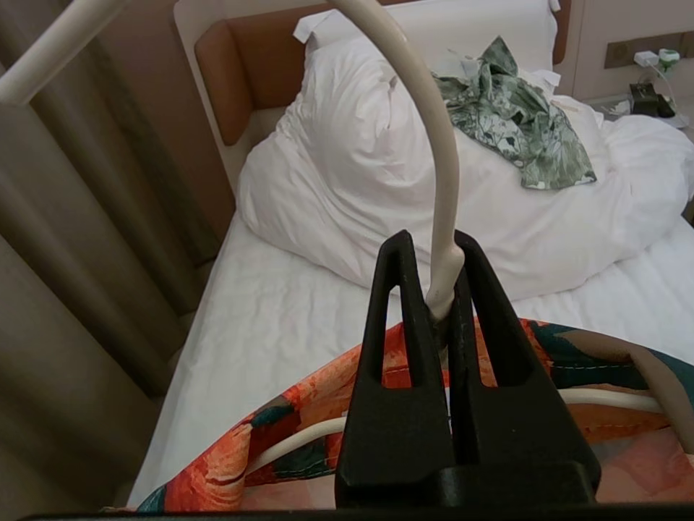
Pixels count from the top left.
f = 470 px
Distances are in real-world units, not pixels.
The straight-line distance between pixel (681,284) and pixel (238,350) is 0.934 m.
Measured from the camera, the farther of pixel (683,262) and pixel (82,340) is pixel (82,340).
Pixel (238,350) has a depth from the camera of 0.992 m.
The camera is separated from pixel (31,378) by 1.090 m.
